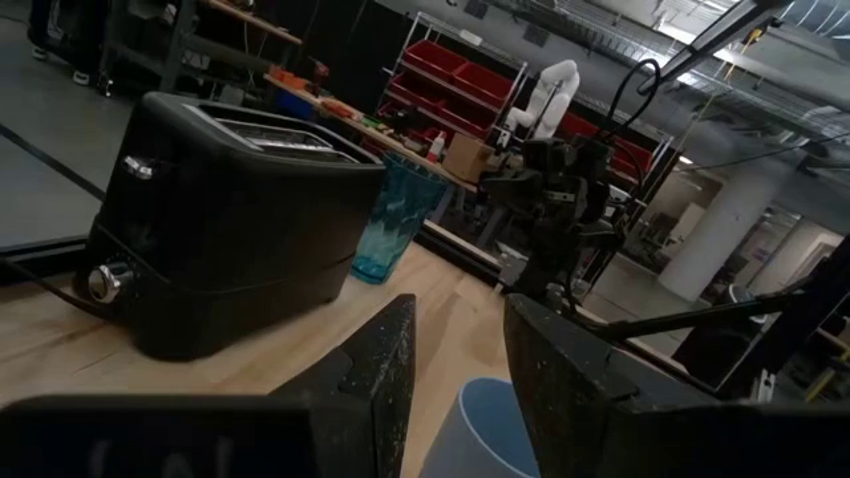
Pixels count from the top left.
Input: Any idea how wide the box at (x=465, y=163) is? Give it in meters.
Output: roughly 0.271 m
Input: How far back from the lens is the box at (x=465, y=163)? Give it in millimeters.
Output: It's roughly 2750 mm from the lens.
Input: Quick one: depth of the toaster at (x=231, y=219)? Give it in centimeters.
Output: Estimated at 28.2 cm.
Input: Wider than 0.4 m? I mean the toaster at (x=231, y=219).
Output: nope
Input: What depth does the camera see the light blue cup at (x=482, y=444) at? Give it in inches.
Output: Looks like 8.7 in.
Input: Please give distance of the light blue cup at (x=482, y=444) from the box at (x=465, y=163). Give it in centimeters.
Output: Straight line: 261.0 cm.
